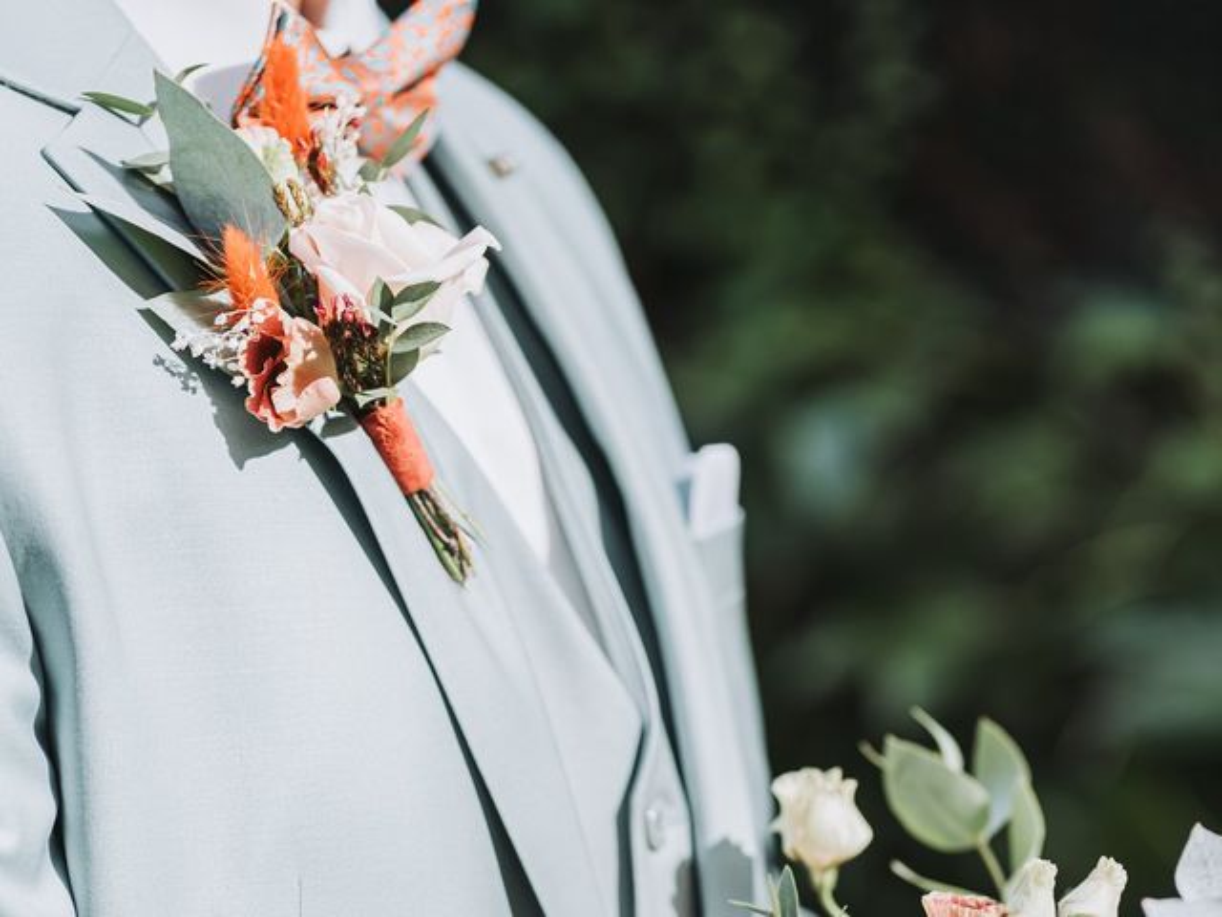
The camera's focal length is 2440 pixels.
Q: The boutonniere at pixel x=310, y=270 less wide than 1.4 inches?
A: No
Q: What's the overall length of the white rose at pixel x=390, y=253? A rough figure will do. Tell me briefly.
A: Estimated 2 inches.
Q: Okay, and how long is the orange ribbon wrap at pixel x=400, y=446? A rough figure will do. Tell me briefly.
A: I'd put the orange ribbon wrap at pixel x=400, y=446 at 1 inch.
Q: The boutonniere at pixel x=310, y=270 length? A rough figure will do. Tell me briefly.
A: Roughly 6 inches at its longest.
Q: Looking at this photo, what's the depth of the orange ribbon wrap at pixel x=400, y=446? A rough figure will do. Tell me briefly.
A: The depth is 25 inches.
